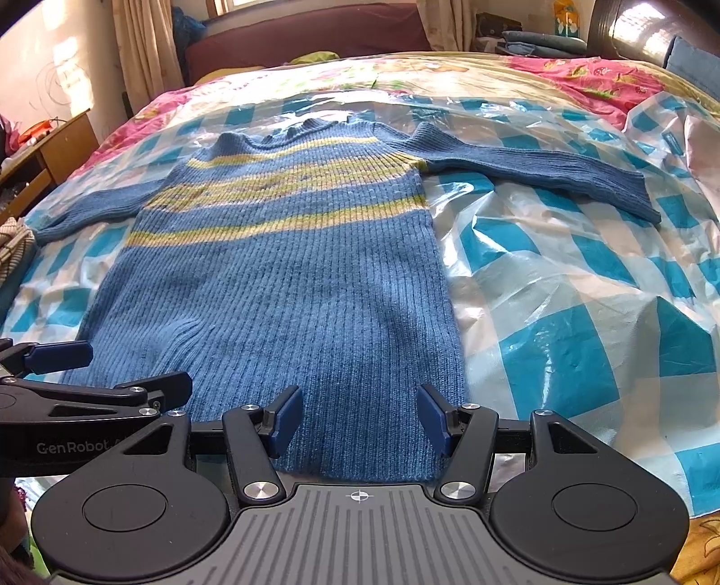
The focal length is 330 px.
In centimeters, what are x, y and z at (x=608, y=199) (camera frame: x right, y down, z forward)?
(27.6, -12.5, 28.4)

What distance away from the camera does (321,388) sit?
17.9 cm

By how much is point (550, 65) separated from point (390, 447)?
3.934ft

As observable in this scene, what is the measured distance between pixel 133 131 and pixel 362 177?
0.901 metres

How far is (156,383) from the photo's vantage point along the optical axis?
128mm

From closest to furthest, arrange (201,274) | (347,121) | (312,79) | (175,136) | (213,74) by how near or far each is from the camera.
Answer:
(201,274), (347,121), (175,136), (312,79), (213,74)

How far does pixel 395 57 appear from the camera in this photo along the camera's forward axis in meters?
0.915

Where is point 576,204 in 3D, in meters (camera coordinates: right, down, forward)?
(0.230, -0.114, 0.293)

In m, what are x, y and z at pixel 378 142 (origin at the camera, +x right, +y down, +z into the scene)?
(0.020, -0.203, 0.368)

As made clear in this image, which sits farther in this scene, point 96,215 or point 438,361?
point 96,215

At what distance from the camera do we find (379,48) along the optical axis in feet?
5.206

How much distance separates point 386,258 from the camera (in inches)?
9.67

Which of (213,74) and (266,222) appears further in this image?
(213,74)

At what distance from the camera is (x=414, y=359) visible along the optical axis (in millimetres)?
184

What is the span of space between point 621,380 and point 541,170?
0.275 meters

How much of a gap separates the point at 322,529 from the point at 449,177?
0.333 m

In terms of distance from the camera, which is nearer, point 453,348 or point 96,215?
point 453,348

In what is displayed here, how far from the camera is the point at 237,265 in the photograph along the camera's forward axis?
0.859 ft

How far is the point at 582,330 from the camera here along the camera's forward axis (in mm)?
147

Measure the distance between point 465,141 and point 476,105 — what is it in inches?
7.83

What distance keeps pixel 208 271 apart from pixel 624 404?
313mm

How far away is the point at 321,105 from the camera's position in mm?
504

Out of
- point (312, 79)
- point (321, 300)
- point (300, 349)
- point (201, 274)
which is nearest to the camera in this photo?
point (300, 349)
